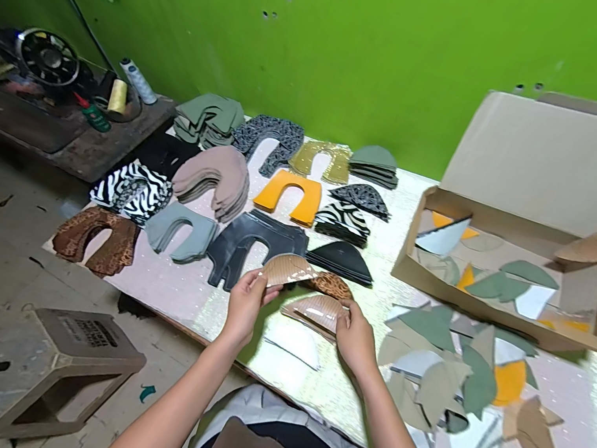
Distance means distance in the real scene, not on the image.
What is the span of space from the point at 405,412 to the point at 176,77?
3.504 feet

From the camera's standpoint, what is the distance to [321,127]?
0.71 m

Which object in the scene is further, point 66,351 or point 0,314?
point 0,314

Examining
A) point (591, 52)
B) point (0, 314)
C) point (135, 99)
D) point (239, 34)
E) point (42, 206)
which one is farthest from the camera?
point (42, 206)

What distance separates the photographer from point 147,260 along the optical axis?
0.59 metres

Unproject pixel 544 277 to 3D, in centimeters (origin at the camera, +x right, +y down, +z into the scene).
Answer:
(51.0, 11.0, 52.2)

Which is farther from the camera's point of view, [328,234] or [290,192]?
[290,192]

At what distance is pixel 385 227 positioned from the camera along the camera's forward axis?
0.62 meters

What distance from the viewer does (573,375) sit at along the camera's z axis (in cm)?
43.1

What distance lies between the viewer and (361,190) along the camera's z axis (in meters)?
0.64

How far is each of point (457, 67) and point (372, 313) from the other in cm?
49.9

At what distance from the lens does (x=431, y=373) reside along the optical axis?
0.43 m

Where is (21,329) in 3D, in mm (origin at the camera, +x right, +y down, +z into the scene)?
(-903, 344, 820)

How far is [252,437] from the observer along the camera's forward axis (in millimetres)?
301

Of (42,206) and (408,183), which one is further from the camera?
(42,206)

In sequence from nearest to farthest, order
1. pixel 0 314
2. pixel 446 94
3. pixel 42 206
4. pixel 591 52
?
1. pixel 591 52
2. pixel 446 94
3. pixel 0 314
4. pixel 42 206

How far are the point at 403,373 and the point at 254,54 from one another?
2.517 feet

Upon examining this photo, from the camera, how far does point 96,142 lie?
765mm

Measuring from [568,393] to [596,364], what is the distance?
3.34 inches

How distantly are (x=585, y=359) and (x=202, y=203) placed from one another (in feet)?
2.81

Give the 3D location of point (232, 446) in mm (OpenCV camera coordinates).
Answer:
(-71, 237, 268)

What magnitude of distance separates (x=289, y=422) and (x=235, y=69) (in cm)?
80.5

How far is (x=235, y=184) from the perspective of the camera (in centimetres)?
62.4
